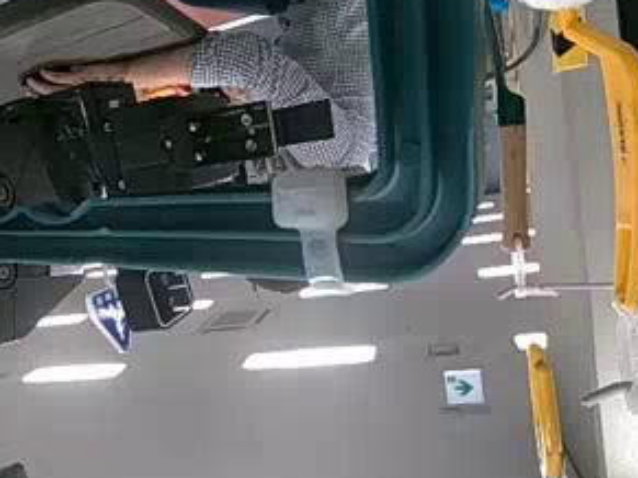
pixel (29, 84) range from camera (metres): 0.80
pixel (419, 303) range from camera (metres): 4.09
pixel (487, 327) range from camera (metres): 3.68
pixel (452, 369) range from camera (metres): 3.37
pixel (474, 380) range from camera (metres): 3.24
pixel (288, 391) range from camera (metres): 3.50
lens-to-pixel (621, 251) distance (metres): 0.19
